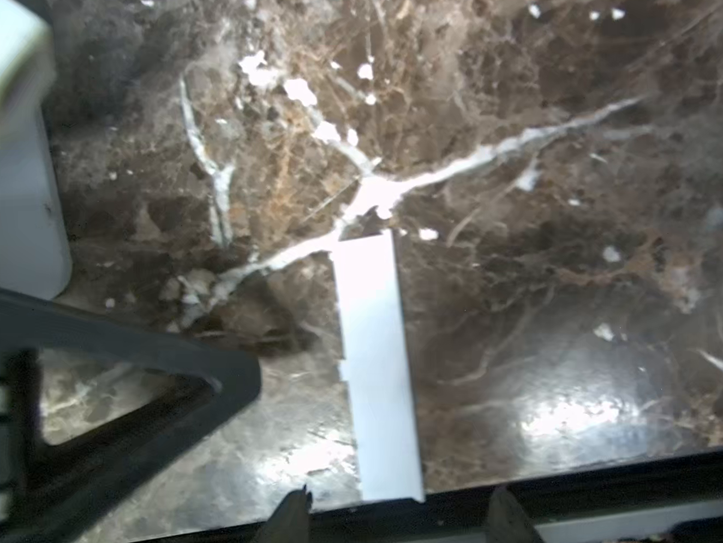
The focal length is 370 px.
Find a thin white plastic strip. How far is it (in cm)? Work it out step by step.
Location: (375, 366)
Edges: (340, 373), (407, 365)
Span in pixels = √((407 − 340)² + (373 − 365)²) = 67 px
Real span ≈ 2.7 cm
Distance from the camera = focal length × real span / span in pixels = 370 × 2.7 / 67 = 14.9 cm
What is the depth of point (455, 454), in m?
0.142
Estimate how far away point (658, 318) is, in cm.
13.2
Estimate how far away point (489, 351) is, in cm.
14.0
